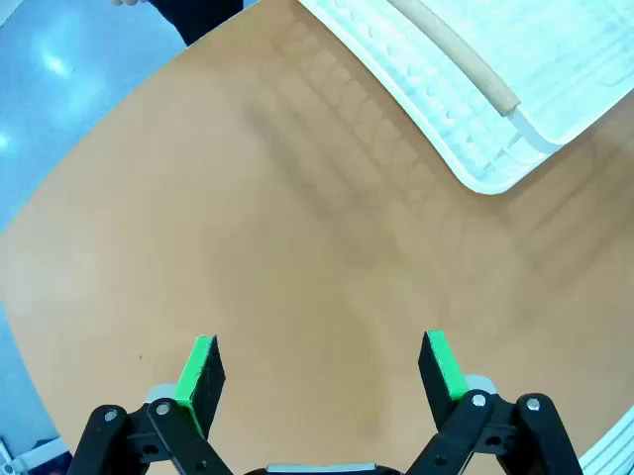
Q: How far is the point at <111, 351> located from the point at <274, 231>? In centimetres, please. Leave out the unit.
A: 21.0
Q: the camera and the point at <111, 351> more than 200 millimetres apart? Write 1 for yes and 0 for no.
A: 1
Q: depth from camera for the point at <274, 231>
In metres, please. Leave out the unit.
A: 0.302
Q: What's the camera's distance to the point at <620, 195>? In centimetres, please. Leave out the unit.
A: 26.2
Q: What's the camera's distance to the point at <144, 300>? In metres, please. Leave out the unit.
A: 0.311
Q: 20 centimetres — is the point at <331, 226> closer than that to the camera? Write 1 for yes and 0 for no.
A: 0
